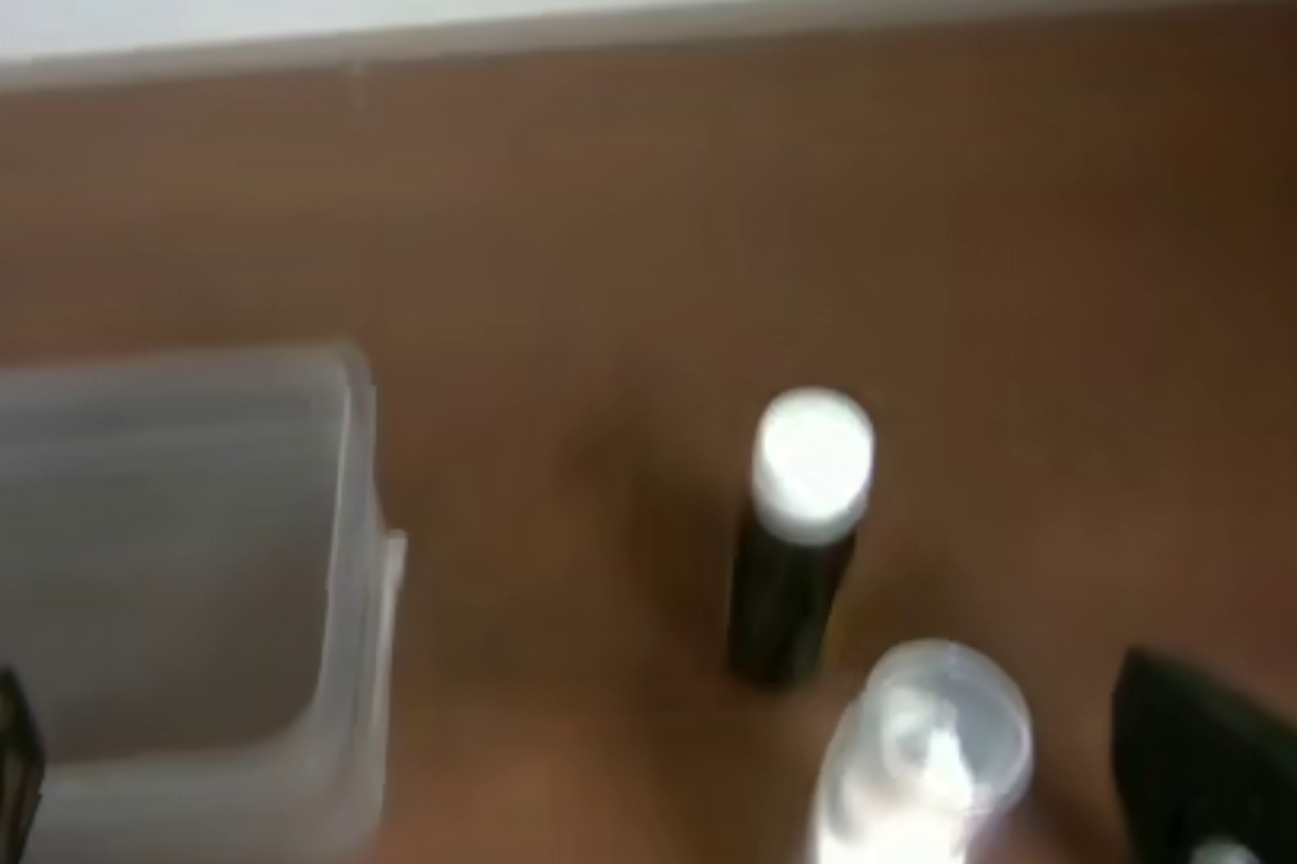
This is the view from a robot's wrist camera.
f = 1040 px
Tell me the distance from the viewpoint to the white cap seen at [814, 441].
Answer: Roughly 10.4 in
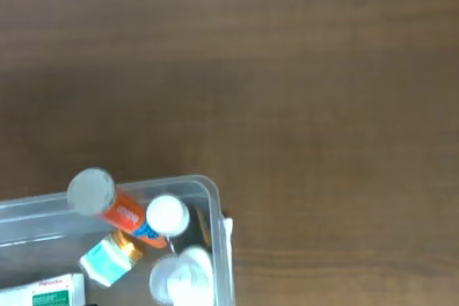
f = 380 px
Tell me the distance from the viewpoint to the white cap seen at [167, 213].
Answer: Roughly 11.4 in
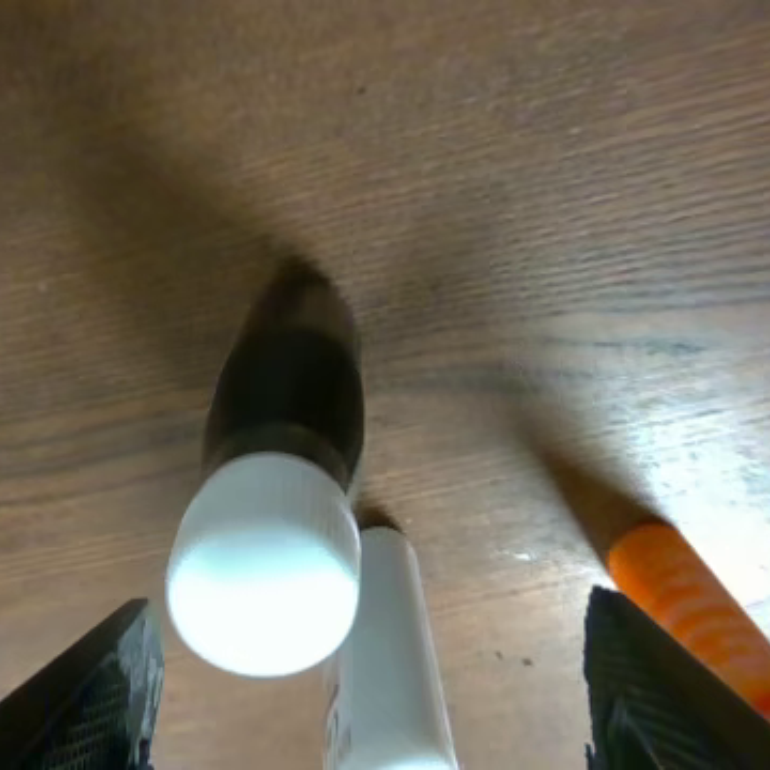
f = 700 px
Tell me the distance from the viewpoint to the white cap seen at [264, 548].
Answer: Roughly 4.1 in
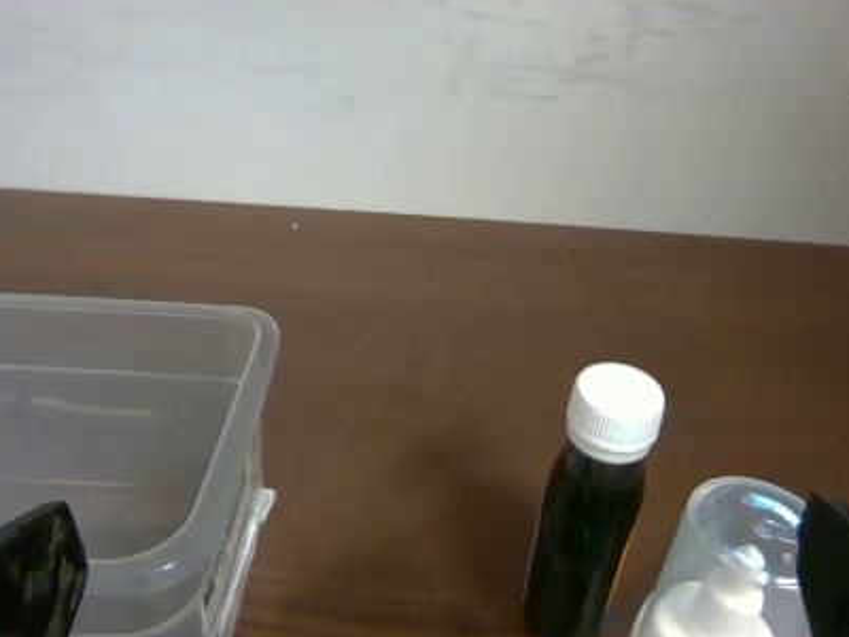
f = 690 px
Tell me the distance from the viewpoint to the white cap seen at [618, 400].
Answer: Roughly 8.8 in
